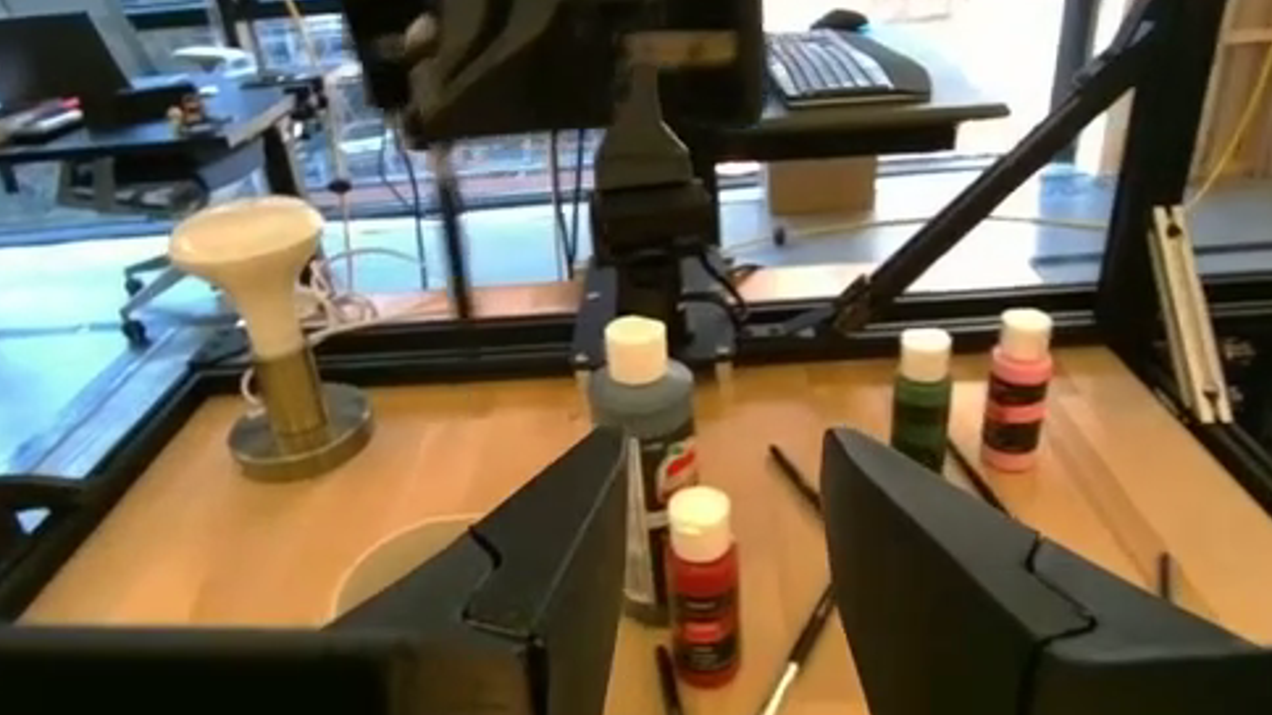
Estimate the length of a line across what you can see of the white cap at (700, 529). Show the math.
True span ≈ 3.1 cm
Endpoints: (700, 487), (700, 561)
Span in the image = 561 − 487 = 74 px
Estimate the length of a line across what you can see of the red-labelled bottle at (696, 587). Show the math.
True span ≈ 2.9 cm
Endpoints: (671, 588), (737, 586)
Span in the image = √((737 − 671)² + (588 − 586)²) = 66 px
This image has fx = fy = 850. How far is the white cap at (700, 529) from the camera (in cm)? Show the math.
Distance = focal length × true span ÷ span in the image = 850 × 3.1 ÷ 74 = 35.6 cm
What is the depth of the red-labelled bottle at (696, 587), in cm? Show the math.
Distance = focal length × true span ÷ span in the image = 850 × 2.9 ÷ 66 = 37.3 cm
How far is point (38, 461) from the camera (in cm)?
208.2
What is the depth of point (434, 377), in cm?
67.6
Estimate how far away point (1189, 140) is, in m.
0.570
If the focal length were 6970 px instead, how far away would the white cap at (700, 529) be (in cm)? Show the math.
Distance = focal length × true span ÷ span in the image = 6970 × 3.1 ÷ 74 = 292.0 cm
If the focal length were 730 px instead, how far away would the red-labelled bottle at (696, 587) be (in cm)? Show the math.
Distance = focal length × true span ÷ span in the image = 730 × 2.9 ÷ 66 = 32.1 cm
